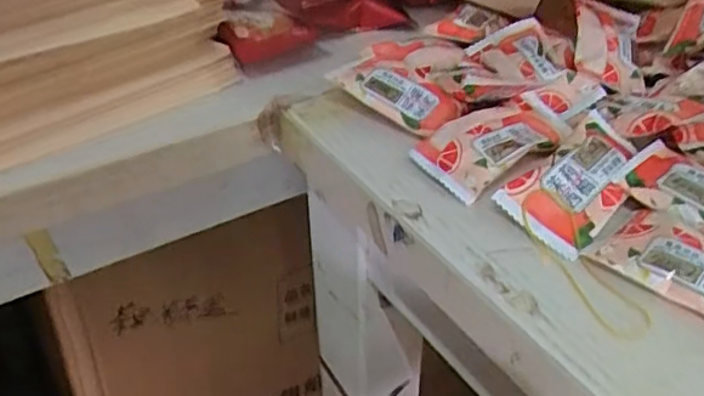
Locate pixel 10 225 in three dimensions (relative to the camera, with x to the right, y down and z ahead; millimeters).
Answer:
(-150, 12, 299)

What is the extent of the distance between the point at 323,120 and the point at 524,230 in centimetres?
12.4

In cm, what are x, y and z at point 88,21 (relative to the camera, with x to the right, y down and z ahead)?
(-12.0, -8.1, 31.0)

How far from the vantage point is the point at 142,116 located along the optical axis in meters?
0.337

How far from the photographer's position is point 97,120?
32.8 cm

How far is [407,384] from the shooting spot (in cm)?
44.3

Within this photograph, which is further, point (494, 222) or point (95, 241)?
point (95, 241)

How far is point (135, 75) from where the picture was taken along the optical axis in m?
0.343

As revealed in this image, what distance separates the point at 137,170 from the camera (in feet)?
1.050

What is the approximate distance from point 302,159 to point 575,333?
16.7 cm

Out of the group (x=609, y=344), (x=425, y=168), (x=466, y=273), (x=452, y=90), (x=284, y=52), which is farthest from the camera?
(x=284, y=52)

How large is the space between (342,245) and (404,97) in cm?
8.8

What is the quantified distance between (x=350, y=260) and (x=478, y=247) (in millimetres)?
111

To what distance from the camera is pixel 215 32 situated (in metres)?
0.381

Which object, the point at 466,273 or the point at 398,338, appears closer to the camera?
the point at 466,273

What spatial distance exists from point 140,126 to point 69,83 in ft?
0.122

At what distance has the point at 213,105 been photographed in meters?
0.354

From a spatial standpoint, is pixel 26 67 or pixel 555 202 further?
pixel 26 67

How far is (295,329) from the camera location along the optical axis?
609 millimetres

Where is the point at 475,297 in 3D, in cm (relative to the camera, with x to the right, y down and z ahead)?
(4.5, 3.6, 25.1)

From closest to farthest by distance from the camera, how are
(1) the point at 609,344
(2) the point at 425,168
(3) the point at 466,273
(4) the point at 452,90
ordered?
(1) the point at 609,344
(3) the point at 466,273
(2) the point at 425,168
(4) the point at 452,90

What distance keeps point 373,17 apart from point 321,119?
4.41 inches

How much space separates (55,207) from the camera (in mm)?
303
